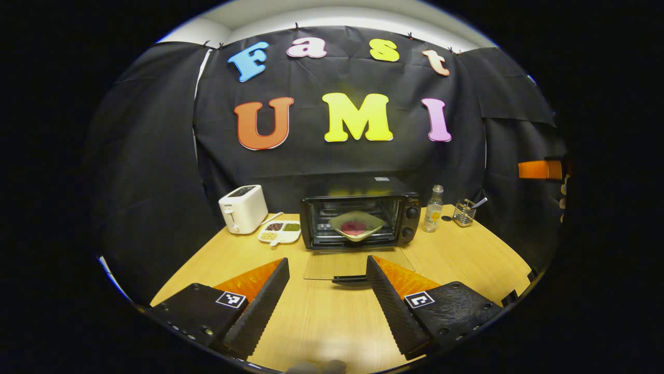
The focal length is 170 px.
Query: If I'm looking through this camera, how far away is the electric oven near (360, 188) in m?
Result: ~0.439 m
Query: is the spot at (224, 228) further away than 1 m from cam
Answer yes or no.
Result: no
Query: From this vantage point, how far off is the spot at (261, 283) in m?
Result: ~0.091 m
